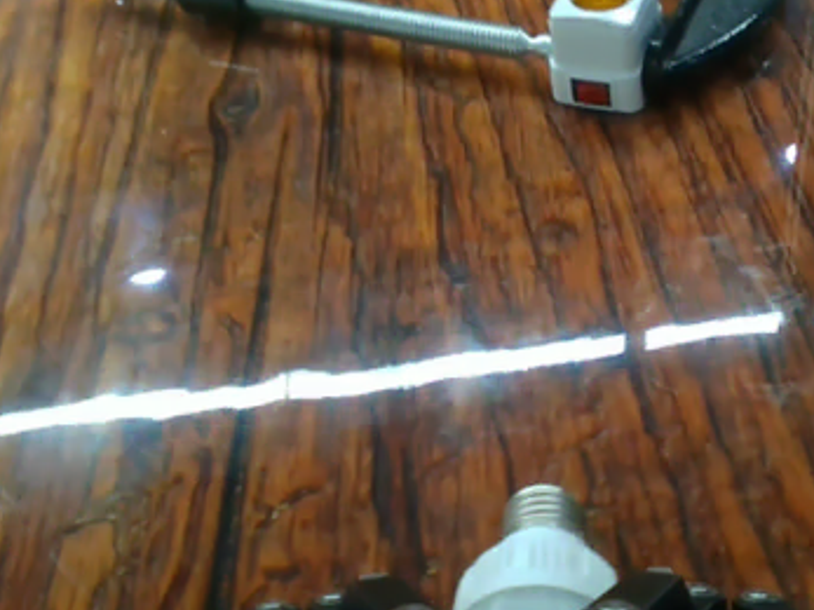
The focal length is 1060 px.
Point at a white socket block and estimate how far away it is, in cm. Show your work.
Location: (599, 36)
Endpoints: (549, 30), (647, 44)
Size in the image = sqrt((647 - 549)^2 + (44 - 30)^2) = 99 px
True size ≈ 4.2 cm
Depth = focal length * true size / size in the image = 1060 * 4.2 / 99 = 45.0 cm
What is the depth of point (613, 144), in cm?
46.3
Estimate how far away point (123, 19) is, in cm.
58.0
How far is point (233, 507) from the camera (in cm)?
36.3
